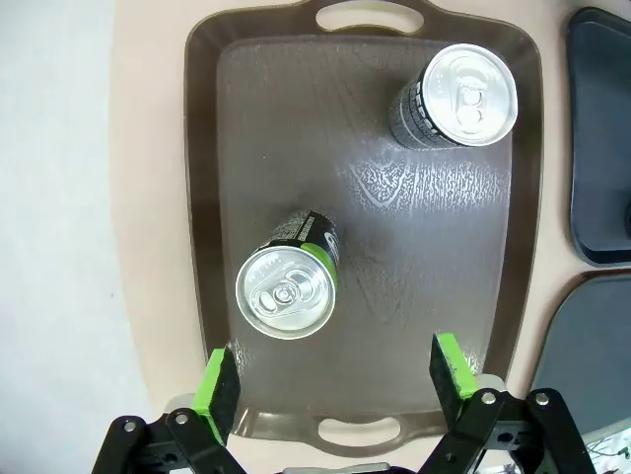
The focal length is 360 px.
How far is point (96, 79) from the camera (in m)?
0.267
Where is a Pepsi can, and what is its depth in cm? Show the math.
Position in the image: (286, 287)
Edge pixels: (238, 275), (336, 275)
Size in pixels = 336 - 238 = 98 px
Actual size ≈ 5.0 cm
Distance from the camera = focal length * actual size / size in pixels = 360 * 5.0 / 98 = 18.4 cm
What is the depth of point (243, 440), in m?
0.366
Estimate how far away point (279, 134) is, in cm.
27.4
